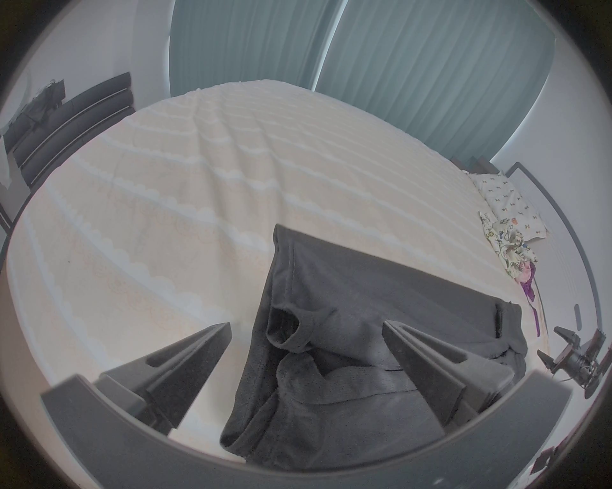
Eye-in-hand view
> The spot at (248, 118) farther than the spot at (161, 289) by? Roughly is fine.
It's 203mm farther away.
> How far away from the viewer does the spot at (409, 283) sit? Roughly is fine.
It's about 164mm away.
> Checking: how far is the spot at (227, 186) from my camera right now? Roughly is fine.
I'd say 177mm.
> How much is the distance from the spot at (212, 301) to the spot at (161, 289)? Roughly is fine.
That's roughly 45mm.
